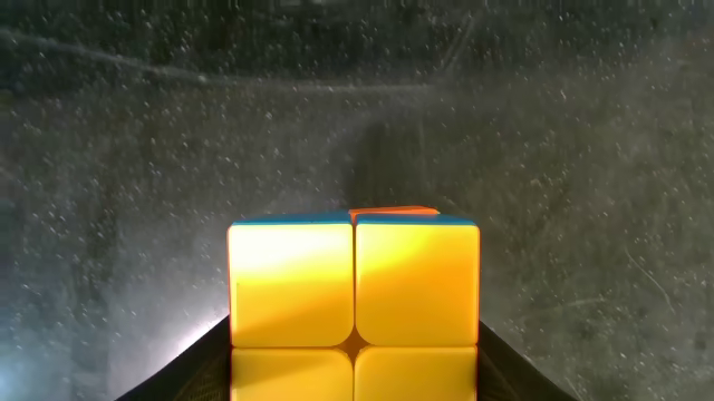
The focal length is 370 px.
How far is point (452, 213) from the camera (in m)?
0.190
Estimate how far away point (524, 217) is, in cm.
19.0
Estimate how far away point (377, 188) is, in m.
0.190
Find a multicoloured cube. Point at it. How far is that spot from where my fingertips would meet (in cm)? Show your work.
Where the fingertips would meet: at (356, 316), depth ≈ 9.9 cm
Multicoloured cube: at (353, 280), depth ≈ 7.5 cm
Forward = object depth − fingertip depth = 7.5 − 9.9 = -2.4 cm
Right of the fingertips ≈ -0.1 cm
Down from the fingertips ≈ -1.5 cm
Distance = √(forward² + right² + down²) = √((-2.4)² + (-0.1)² + (-1.5)²) = 2.8 cm
